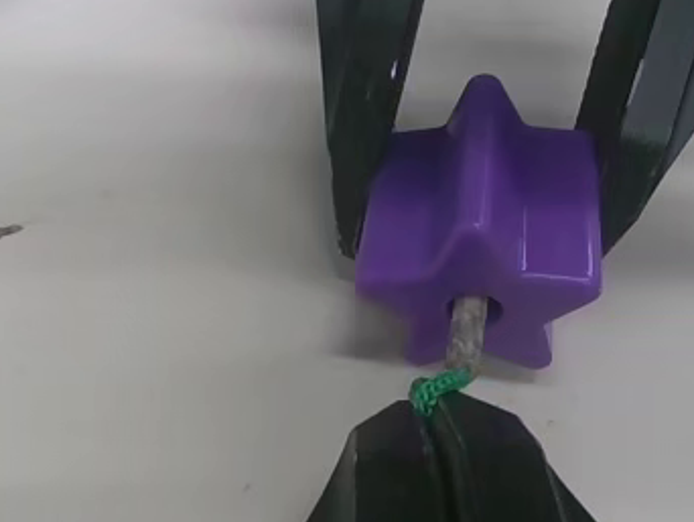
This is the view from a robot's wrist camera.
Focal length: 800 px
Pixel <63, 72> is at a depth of 6.3 inches.
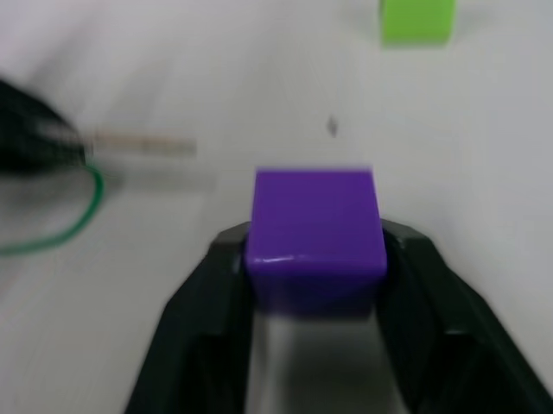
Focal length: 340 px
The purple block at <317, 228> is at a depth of 3.0 inches.
